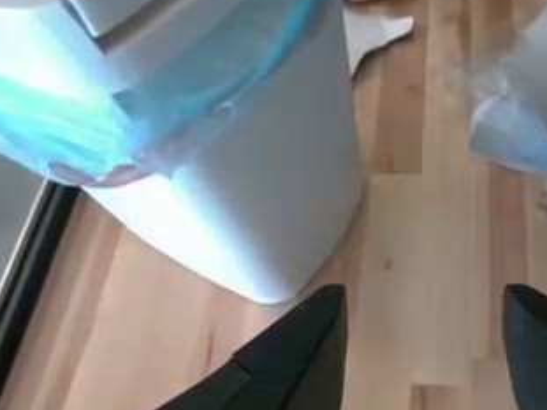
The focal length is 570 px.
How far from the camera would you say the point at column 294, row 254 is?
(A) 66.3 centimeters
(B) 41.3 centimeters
(B) 41.3 centimeters
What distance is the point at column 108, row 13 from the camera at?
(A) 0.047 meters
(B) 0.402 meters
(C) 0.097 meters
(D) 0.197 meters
(D) 0.197 meters
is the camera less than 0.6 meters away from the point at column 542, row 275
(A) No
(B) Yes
(B) Yes
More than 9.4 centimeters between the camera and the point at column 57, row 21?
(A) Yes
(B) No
(A) Yes
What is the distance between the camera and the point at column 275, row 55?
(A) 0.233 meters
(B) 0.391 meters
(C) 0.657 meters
(A) 0.233 meters
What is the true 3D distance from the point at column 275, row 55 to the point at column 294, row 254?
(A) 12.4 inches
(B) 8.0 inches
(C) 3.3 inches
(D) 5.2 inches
(B) 8.0 inches
